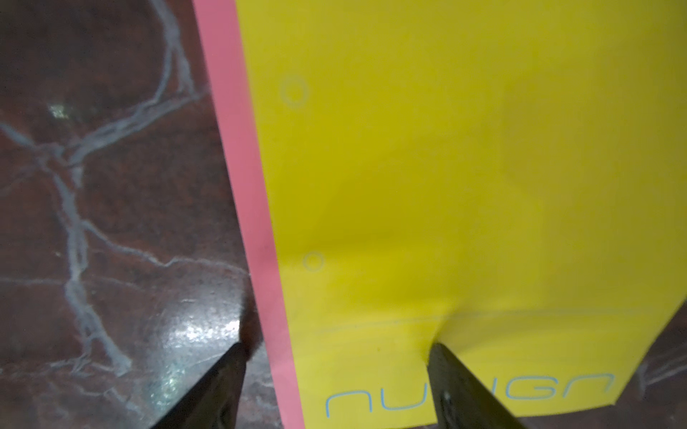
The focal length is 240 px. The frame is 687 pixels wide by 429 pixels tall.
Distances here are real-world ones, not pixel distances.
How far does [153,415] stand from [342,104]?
14.4 centimetres

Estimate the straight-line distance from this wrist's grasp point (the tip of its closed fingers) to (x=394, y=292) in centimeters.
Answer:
3.3

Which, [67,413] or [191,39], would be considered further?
[67,413]

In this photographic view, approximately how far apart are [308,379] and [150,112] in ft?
0.339

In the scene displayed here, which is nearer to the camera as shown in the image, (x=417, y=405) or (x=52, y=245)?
(x=52, y=245)

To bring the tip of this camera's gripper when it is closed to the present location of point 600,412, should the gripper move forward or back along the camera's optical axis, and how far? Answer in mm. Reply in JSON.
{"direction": "forward", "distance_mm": 19}

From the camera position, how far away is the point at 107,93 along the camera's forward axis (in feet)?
0.214

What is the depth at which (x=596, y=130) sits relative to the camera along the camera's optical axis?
0.073m

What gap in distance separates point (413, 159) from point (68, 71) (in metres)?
0.096

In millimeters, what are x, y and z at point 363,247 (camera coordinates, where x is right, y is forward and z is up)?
(9, 82, -10)

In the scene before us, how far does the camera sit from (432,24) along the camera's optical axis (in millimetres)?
62

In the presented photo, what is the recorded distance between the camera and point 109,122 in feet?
0.222

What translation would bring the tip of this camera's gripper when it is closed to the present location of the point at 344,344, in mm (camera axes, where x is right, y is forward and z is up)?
(3, -1, 4)

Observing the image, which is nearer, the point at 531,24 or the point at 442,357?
the point at 531,24

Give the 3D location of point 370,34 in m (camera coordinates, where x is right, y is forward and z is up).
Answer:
(0.009, 0.062, 0.044)

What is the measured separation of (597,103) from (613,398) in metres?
0.126

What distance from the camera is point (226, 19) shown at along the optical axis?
6.0cm

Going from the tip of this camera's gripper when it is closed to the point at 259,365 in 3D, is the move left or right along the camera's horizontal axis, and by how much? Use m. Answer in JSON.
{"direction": "left", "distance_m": 0.032}

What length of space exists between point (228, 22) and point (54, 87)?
5.0 cm

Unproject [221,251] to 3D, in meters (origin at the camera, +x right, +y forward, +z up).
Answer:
(-0.039, 0.082, -0.011)

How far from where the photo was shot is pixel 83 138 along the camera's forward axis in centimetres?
6.9

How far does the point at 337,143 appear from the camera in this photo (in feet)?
0.233

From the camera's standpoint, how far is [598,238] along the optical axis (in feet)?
0.276

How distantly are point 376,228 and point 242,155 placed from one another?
0.154ft

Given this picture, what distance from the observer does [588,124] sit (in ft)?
0.236
